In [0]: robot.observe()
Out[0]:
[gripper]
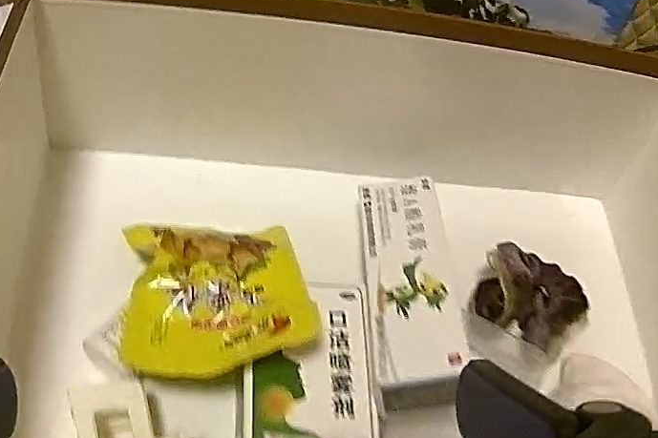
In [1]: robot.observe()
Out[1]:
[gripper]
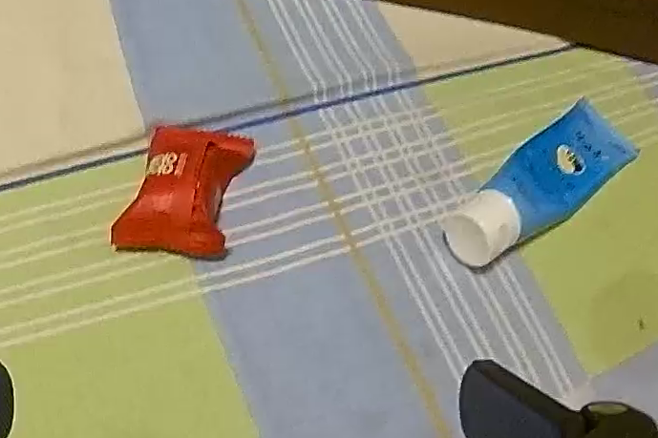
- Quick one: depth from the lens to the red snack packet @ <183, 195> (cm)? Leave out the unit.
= 29.5
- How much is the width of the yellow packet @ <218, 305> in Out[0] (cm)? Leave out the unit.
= 8.1
